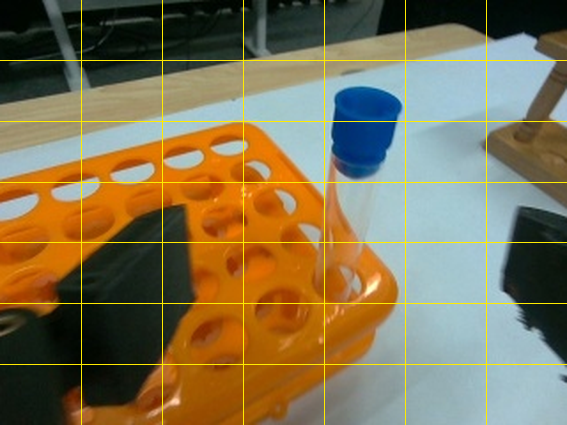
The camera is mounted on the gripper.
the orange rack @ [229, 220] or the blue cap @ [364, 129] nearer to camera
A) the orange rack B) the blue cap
B
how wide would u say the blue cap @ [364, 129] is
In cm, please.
1.4 centimetres
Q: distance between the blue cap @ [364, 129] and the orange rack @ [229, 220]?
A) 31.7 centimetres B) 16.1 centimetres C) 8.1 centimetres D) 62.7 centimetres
C
